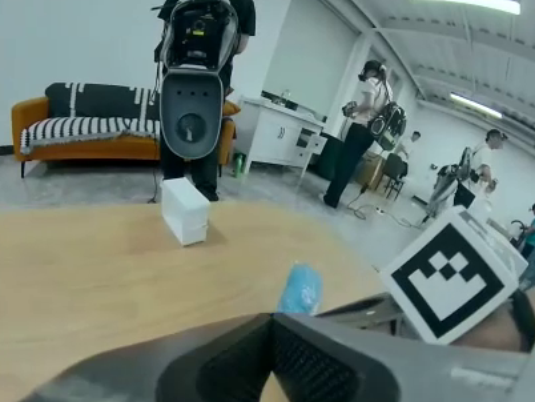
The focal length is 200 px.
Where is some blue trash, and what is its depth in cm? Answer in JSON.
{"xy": [300, 290], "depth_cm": 24.2}
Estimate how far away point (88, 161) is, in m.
1.385
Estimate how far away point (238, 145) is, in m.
2.209
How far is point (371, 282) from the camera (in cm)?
41.4
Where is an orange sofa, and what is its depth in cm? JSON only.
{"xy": [88, 125], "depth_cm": 105.9}
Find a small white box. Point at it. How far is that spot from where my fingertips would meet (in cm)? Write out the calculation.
Where the fingertips would meet: pixel (278, 306), depth ≈ 11.0 cm
Small white box: pixel (186, 210), depth ≈ 31.0 cm
Ahead = object depth − fingertip depth = 31.0 − 11.0 = 20.0 cm
Right of the fingertips ≈ -13.2 cm
Down from the fingertips ≈ -5.7 cm
Straight-line distance = √(ahead² + right² + down²) = √(20.0² + (-13.2)² + (-5.7)²) = 24.6 cm
